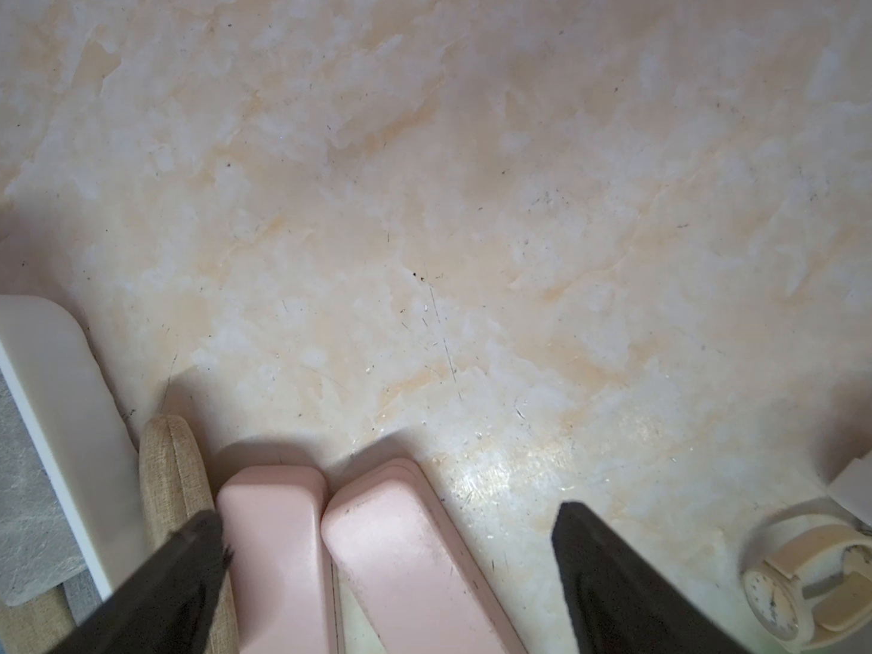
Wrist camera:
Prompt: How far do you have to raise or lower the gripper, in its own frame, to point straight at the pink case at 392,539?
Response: 13.2 centimeters down

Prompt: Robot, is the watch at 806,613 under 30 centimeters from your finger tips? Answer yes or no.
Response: yes

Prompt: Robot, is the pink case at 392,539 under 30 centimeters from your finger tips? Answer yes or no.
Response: yes

